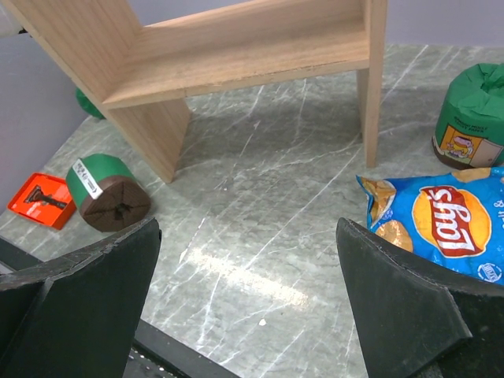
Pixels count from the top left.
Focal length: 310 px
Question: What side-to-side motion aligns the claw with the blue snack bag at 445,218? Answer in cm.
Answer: 25.5 to the right

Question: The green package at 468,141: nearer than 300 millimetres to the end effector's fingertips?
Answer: No

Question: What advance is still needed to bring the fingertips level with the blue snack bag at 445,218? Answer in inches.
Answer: 6.0

